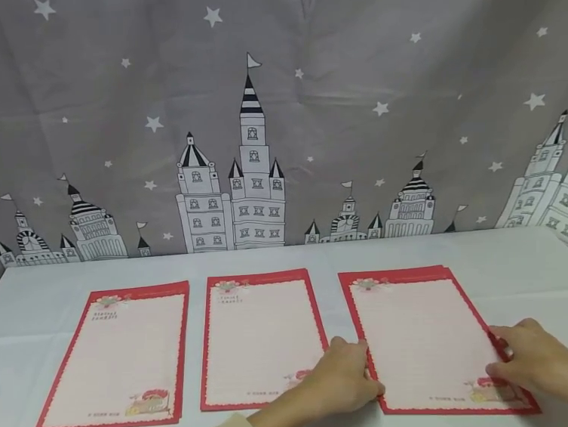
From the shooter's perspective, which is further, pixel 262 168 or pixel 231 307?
pixel 262 168

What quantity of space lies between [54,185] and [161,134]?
7.85 inches

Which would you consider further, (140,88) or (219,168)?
(219,168)

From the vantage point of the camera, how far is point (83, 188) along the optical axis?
572mm

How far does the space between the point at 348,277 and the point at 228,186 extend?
0.858ft

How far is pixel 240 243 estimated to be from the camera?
0.687 metres

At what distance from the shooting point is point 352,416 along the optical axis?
0.418 m

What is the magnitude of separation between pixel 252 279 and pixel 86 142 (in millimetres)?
360

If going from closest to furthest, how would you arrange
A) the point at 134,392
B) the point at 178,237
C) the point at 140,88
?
the point at 134,392, the point at 140,88, the point at 178,237

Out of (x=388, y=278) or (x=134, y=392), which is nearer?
(x=134, y=392)

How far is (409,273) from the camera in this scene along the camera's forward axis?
622 millimetres

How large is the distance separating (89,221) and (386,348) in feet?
1.726

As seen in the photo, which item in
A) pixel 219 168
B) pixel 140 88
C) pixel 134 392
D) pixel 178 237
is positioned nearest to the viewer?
pixel 134 392

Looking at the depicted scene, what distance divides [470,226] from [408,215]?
0.118 meters

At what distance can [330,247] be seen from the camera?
68.6cm

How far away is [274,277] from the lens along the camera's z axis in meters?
0.608

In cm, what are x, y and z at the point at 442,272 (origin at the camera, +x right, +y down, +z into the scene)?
(25.2, 10.6, 61.9)

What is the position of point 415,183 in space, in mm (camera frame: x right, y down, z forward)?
(223, -55, 666)

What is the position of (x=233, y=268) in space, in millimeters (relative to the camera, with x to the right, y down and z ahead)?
(-89, 106, 629)

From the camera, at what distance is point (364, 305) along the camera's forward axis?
0.563 metres

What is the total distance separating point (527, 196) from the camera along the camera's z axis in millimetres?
707

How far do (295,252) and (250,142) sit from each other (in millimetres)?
236

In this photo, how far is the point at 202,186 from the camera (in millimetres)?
607
